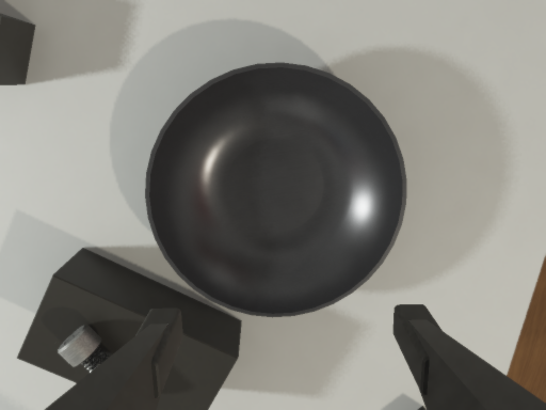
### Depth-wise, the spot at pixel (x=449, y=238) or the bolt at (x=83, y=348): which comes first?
the bolt at (x=83, y=348)

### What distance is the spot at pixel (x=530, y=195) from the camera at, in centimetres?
35.8 cm

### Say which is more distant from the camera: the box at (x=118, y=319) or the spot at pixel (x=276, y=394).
the spot at pixel (x=276, y=394)

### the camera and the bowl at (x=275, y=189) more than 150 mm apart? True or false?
true

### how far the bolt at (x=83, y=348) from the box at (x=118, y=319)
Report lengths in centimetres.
2.9 cm

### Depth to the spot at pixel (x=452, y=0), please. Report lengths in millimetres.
319 mm

